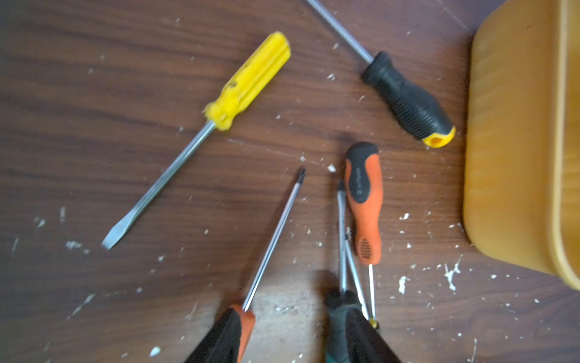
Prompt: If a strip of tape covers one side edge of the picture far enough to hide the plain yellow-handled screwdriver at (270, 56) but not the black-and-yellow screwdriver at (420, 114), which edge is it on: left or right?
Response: Left.

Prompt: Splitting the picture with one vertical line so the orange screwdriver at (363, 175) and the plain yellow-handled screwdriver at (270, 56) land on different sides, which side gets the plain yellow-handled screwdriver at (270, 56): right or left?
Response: Left.

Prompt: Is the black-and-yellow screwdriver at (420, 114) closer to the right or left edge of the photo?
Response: Right.

